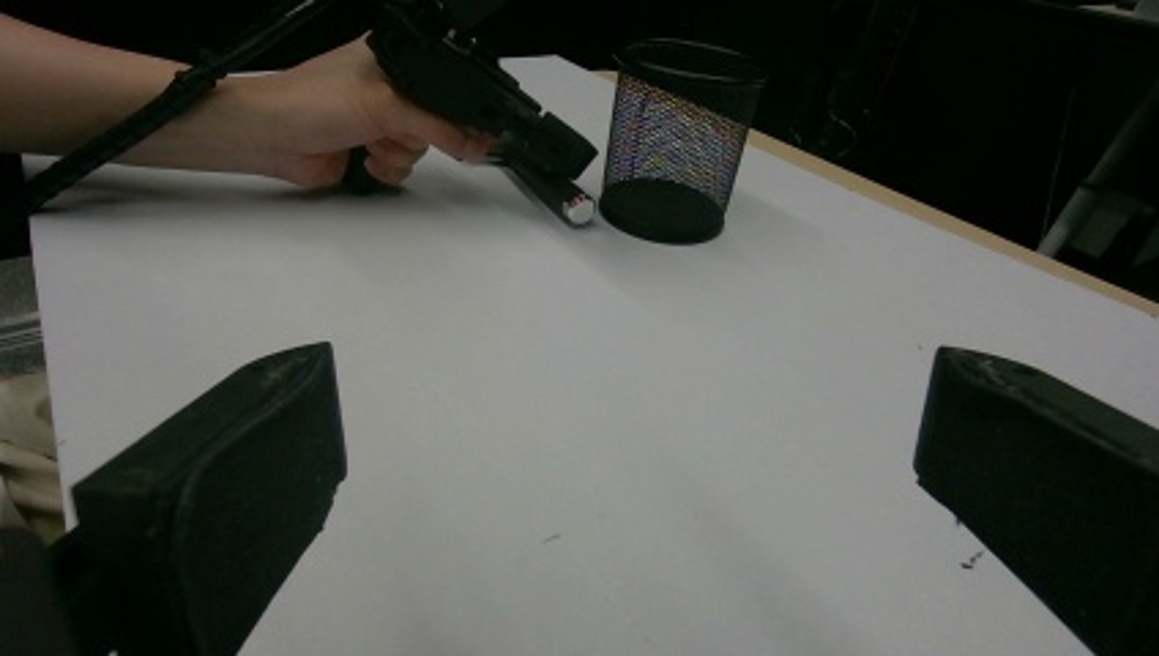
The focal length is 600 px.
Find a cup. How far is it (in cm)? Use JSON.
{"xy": [690, 86], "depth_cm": 30.8}
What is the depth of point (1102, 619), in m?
0.066
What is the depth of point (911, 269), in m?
0.366
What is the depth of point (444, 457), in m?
0.213
